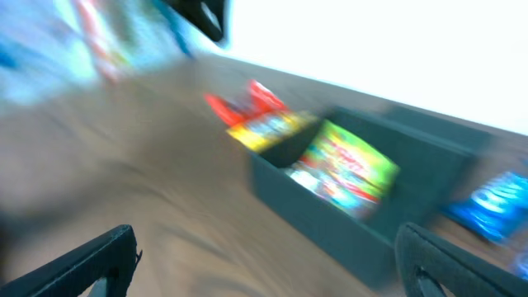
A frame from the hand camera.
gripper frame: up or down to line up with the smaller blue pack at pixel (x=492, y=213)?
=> Down.
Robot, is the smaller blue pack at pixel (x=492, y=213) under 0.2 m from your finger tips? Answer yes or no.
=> No.
